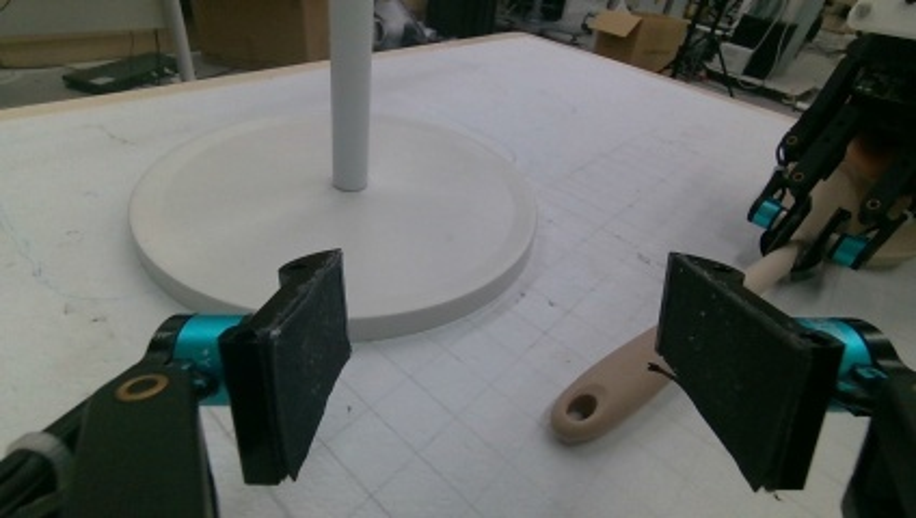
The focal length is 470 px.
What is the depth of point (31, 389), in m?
0.156
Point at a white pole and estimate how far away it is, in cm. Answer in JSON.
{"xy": [348, 119], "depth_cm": 23.2}
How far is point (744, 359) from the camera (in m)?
0.077
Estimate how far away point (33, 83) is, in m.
1.796
